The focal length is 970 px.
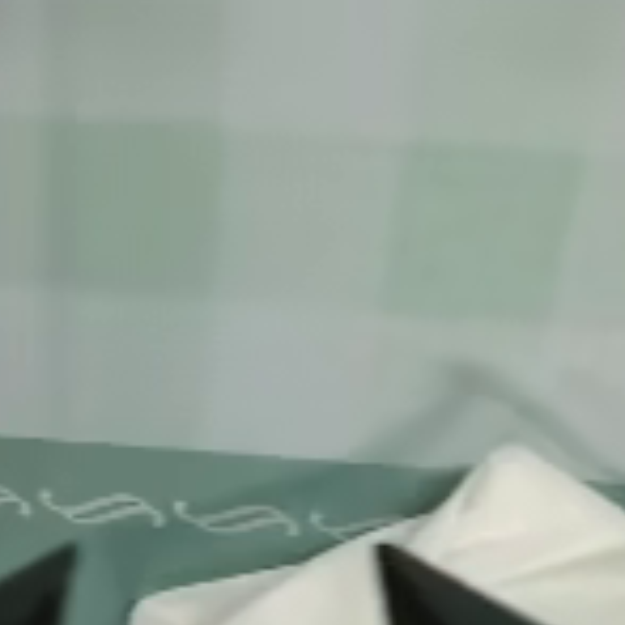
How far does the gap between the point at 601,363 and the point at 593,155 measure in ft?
0.180

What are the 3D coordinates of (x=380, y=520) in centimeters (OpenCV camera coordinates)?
(1.9, 5.8, 27.2)

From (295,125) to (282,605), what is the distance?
133 mm

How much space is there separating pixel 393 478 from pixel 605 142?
10.1 centimetres

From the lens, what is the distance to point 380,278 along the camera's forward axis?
249mm

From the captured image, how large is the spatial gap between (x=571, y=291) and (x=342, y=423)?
0.067m

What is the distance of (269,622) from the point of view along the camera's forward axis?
0.274 metres

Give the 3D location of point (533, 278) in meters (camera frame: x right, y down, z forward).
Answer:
(0.055, -0.008, 0.251)

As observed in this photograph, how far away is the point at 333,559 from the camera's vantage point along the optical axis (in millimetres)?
270

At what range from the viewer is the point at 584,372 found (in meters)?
0.261

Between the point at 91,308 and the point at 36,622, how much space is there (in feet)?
0.345

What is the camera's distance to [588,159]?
24.0 cm

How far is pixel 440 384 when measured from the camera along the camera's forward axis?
0.260 meters

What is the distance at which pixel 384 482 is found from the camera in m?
0.269

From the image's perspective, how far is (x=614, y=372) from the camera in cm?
26.1

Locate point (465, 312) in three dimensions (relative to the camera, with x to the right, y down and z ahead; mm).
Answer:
(39, 0, 254)

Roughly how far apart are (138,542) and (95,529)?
0.013 meters

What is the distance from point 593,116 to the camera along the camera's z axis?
236 millimetres
